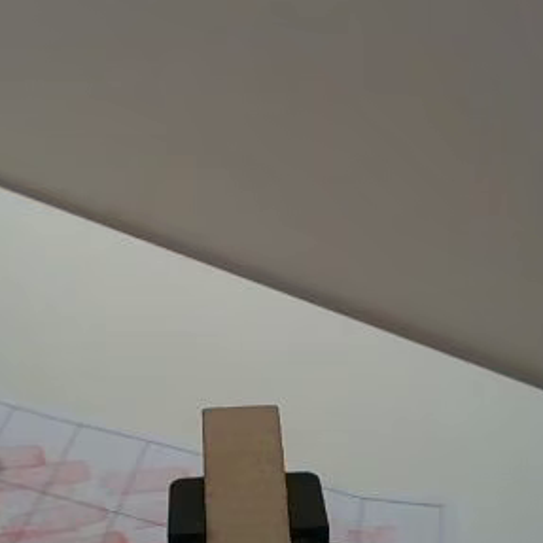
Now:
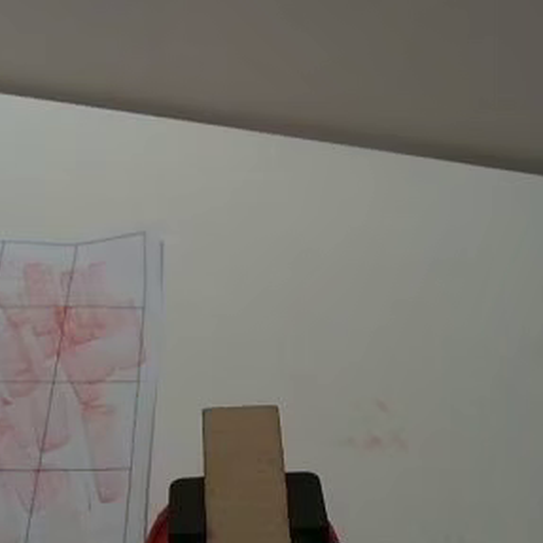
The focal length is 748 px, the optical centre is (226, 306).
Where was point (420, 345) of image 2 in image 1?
out of view
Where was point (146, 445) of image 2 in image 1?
out of view
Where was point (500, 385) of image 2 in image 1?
out of view
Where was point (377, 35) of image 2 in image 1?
out of view
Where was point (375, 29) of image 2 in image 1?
out of view
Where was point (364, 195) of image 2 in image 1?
out of view
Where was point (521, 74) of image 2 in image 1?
out of view
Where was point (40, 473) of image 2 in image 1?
out of view
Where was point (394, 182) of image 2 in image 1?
out of view
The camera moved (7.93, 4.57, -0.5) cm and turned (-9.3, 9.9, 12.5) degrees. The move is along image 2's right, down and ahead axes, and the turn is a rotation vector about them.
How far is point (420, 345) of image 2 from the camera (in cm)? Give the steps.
Same point in image 1: out of view, so can't triangulate
Estimated depth ≈ 30.2 cm
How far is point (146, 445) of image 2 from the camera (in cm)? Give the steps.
Same point in image 1: out of view, so can't triangulate
Estimated depth ≈ 27.3 cm
